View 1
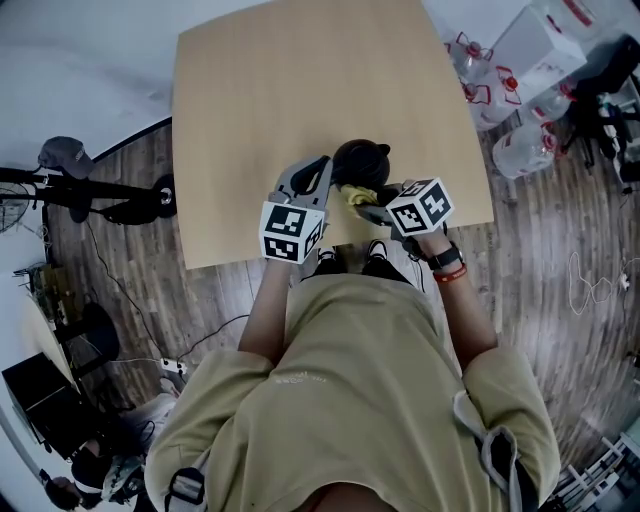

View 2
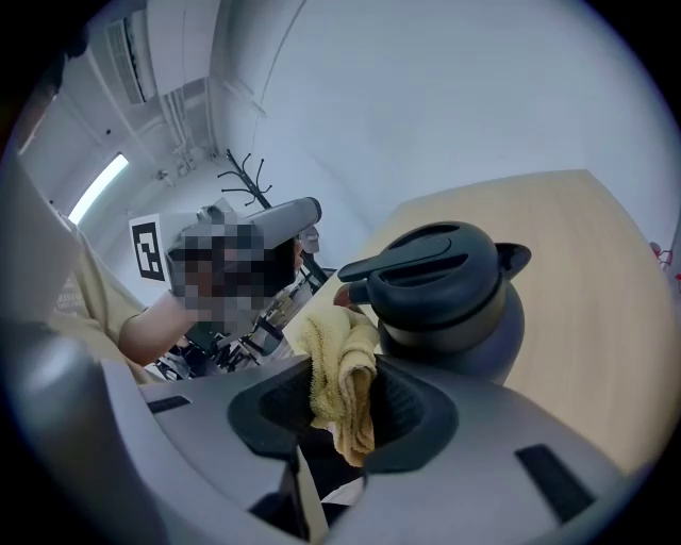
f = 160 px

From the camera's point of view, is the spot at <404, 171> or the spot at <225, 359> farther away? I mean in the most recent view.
spot at <225, 359>
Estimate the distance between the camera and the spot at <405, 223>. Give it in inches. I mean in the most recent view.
28.6
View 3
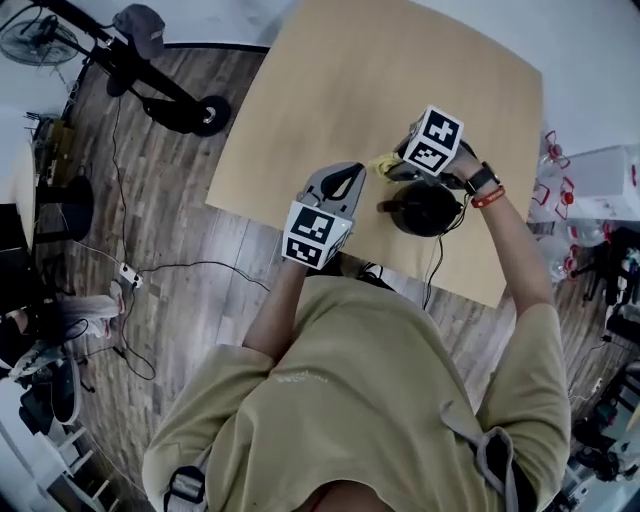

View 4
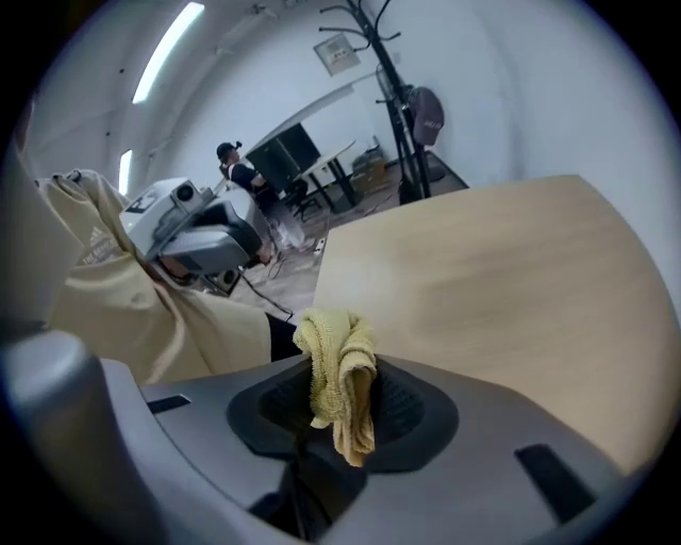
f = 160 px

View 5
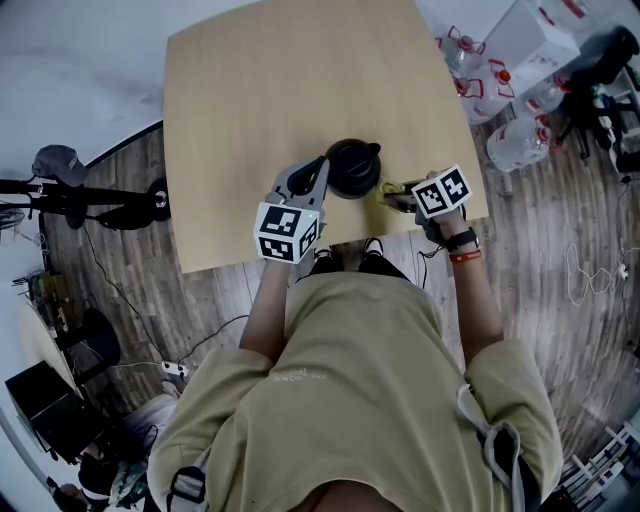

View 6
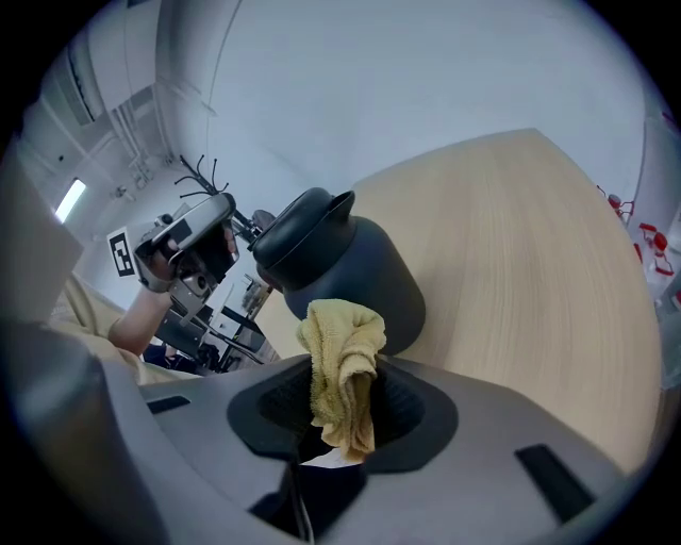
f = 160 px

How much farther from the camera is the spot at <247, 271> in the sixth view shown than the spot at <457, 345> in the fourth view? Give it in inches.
118.1
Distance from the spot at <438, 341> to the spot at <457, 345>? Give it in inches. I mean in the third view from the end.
1.2
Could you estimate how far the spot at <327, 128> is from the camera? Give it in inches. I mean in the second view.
40.0
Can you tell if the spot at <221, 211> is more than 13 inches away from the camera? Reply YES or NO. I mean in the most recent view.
NO.
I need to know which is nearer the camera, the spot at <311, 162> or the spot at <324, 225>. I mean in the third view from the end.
spot at <311, 162>
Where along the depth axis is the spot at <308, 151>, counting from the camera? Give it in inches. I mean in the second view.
52.1
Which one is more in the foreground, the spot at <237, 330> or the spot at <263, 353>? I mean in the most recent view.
spot at <263, 353>
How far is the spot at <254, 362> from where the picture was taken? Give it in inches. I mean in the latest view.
79.9
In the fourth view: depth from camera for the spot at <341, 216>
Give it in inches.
93.4
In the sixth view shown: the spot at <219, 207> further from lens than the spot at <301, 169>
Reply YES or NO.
NO.
